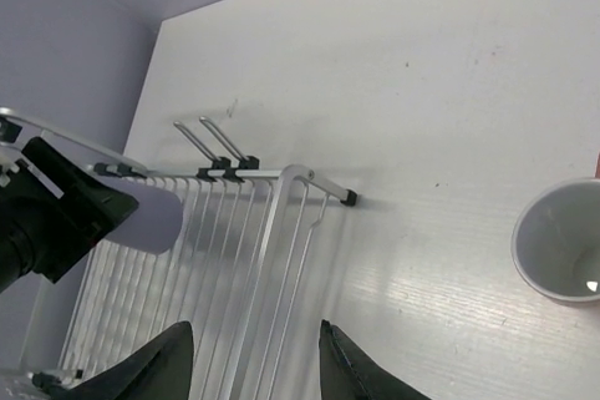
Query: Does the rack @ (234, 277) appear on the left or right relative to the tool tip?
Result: left
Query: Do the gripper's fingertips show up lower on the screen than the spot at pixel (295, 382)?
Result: no
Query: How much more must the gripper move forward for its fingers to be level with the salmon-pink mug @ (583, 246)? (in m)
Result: 0.137 m
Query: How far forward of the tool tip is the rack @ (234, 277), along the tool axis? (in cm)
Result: 27.5 cm
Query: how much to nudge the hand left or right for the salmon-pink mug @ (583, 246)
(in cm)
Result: right 20.8 cm
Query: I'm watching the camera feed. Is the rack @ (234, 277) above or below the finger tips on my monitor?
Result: above
